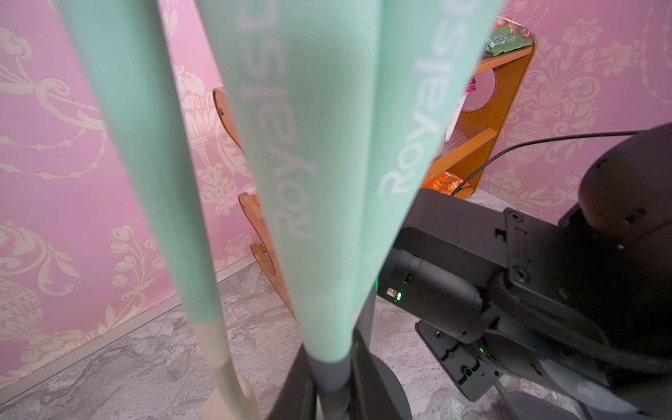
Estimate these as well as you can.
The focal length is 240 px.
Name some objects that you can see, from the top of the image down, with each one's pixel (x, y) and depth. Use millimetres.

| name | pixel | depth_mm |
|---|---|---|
| green packet | [507, 35] | 347 |
| wooden shelf | [490, 62] | 326 |
| wooden shelf | [466, 138] | 466 |

